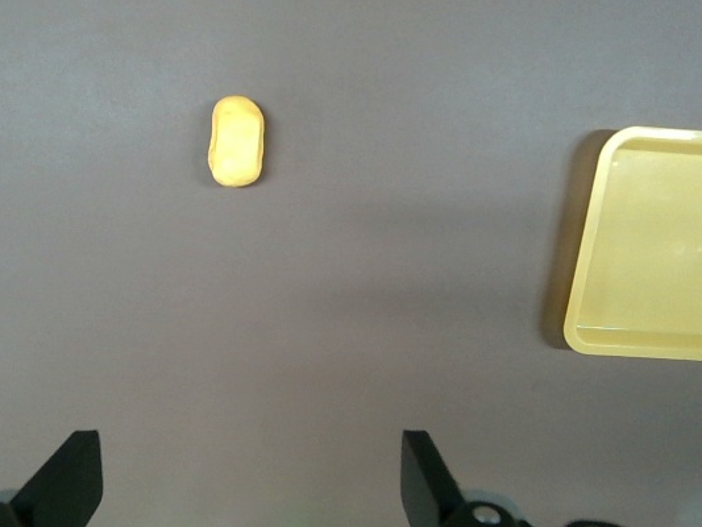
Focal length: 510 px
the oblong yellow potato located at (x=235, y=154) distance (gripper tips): 0.402 m
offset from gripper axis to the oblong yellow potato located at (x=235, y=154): 0.041 m left, then 0.150 m up
